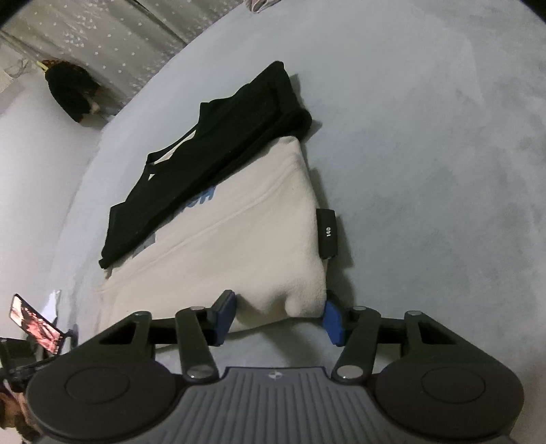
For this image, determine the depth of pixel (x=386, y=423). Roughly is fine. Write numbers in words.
Four centimetres.
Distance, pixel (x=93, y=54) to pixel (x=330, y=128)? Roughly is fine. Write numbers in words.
Two hundred eighty-one centimetres.
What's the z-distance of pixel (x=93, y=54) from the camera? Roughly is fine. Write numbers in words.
One hundred fifty-one centimetres.
